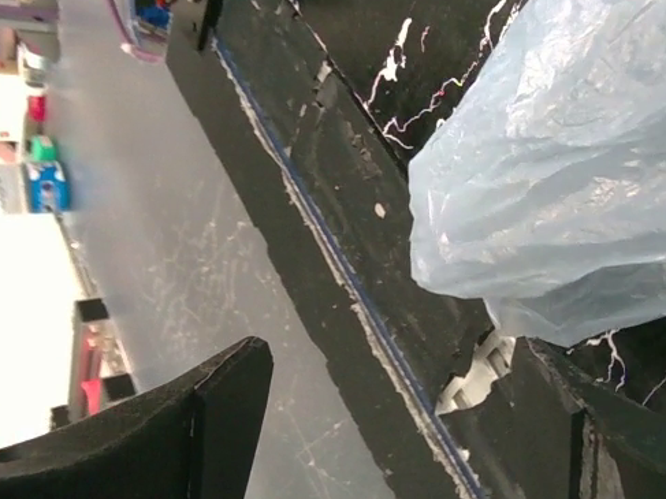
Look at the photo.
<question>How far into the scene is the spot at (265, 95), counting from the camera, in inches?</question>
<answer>Measured from the camera, the spot at (265, 95) is 13.5 inches away.</answer>
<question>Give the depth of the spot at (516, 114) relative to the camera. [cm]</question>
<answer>The spot at (516, 114) appears at a camera distance of 11.4 centimetres.</answer>
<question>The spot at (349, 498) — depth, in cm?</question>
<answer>The spot at (349, 498) has a depth from the camera of 31.6 centimetres.</answer>
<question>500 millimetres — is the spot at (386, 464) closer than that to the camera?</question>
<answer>yep</answer>
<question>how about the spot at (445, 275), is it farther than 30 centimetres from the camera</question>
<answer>nope</answer>
